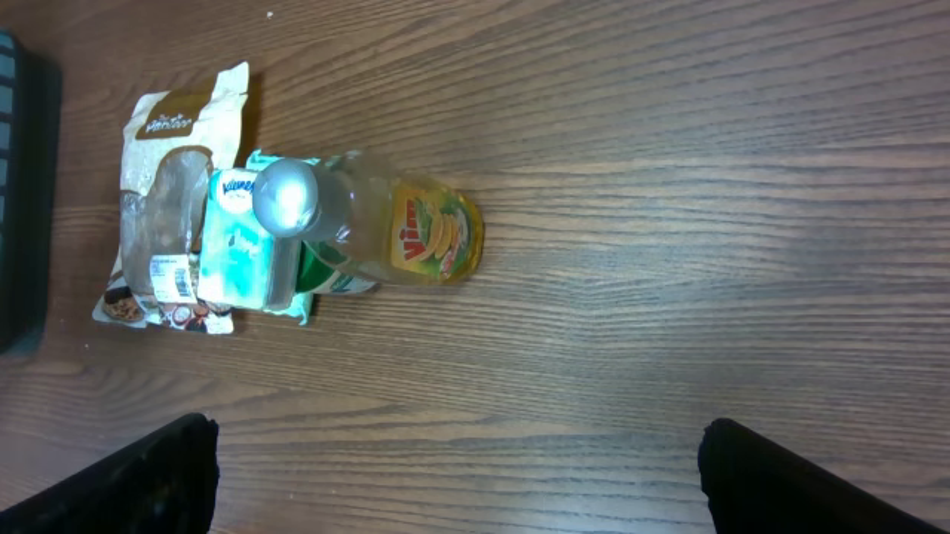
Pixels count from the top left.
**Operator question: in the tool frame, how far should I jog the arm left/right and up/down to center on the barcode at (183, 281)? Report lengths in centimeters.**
left 23.0 centimeters, down 9.8 centimeters

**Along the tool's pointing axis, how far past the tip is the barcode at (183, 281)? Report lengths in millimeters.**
approximately 267 millimeters

